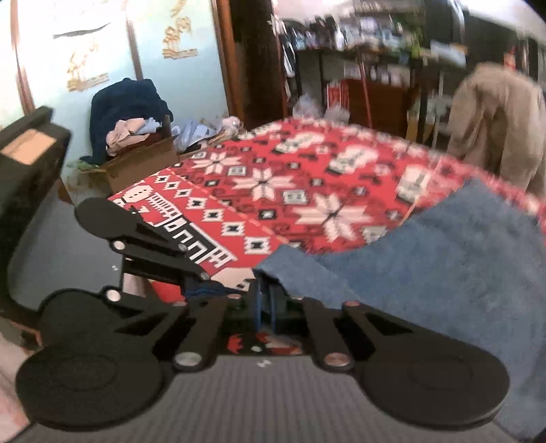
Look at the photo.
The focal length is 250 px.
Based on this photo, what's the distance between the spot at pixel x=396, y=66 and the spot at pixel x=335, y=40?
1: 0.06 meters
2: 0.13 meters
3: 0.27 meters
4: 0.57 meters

4: 0.57 meters

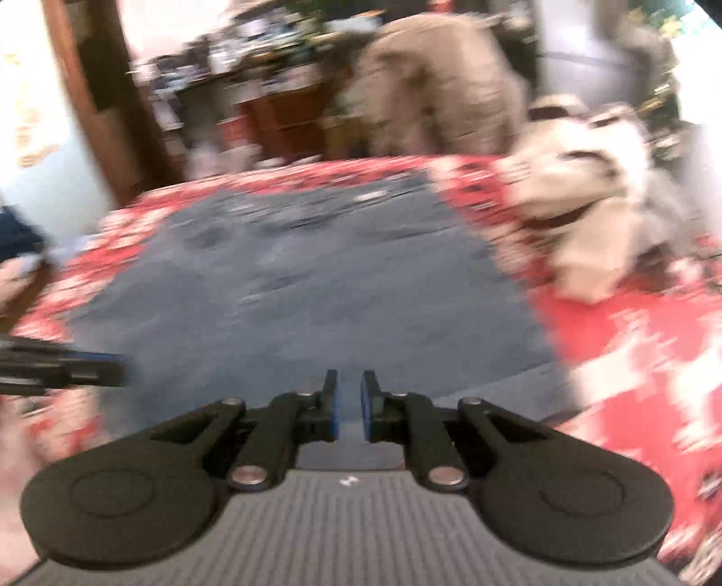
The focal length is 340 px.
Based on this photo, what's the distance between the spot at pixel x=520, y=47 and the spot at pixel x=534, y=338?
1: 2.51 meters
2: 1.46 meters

2: 1.46 meters

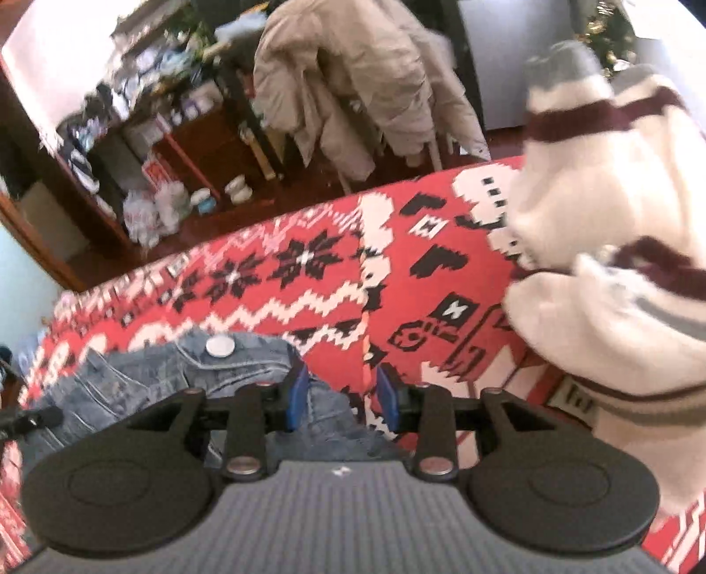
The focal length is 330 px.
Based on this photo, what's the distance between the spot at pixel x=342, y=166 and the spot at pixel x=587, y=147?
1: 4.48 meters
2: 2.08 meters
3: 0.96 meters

3: 0.96 meters

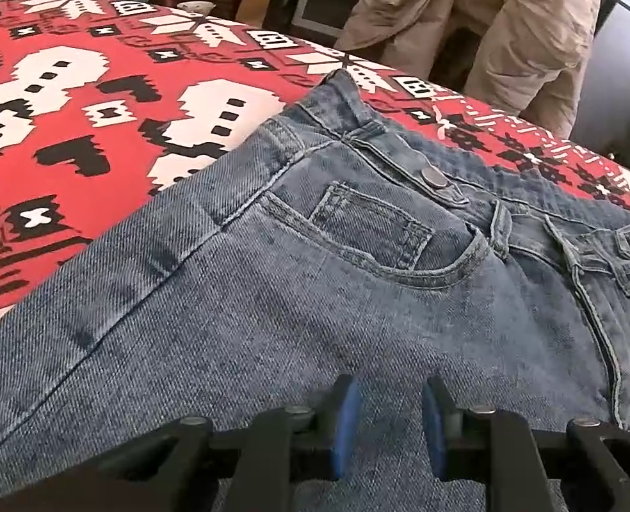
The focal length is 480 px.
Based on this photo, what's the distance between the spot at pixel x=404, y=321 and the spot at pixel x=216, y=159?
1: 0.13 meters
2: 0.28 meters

1: 0.13 meters

